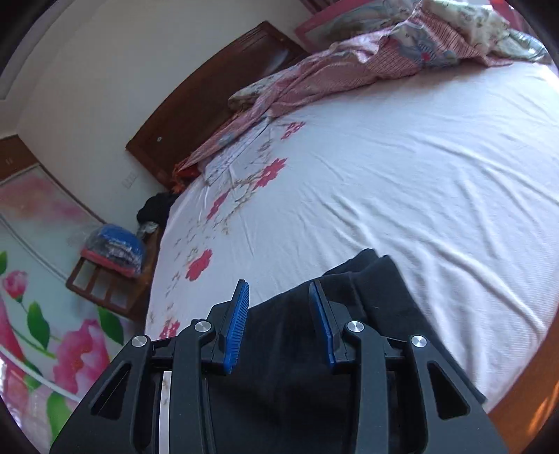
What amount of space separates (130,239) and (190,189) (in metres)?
0.55

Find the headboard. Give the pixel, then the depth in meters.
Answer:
(217, 87), 1.487 meters

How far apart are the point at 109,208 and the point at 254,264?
2091 mm

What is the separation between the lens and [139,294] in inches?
37.31

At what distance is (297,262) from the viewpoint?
12.25 inches

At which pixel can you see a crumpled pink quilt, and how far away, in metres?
(349, 66), 0.504 metres

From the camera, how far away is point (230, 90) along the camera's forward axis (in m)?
1.53

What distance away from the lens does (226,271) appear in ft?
1.37

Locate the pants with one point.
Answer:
(384, 297)

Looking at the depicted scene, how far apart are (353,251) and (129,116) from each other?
82.20 inches

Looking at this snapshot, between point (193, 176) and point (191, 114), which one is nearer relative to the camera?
point (193, 176)

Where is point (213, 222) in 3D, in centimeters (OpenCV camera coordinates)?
(-19.8, -3.6, 62.1)

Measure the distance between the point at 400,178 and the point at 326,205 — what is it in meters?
0.13

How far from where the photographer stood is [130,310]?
97.1 centimetres

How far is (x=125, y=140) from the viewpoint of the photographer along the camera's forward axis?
1.44m

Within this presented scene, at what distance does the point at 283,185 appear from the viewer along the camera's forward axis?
1.539 feet

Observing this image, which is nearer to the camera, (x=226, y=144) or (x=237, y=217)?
(x=237, y=217)

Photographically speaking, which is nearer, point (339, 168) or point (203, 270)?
point (339, 168)

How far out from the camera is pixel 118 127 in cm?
135.4

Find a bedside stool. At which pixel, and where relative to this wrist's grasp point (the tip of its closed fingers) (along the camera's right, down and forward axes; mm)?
(105, 283), offset (-1125, 280, 899)

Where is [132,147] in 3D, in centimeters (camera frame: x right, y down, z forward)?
(-130.7, -76.8, 147.3)
